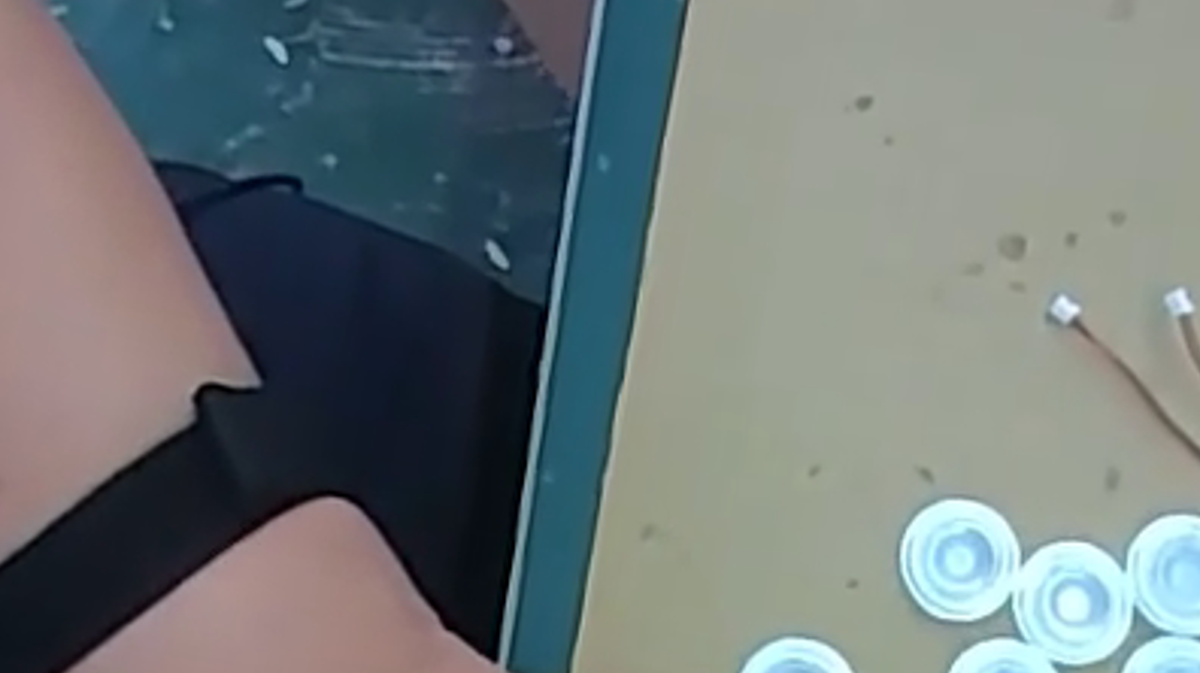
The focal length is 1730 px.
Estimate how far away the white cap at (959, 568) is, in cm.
33.9
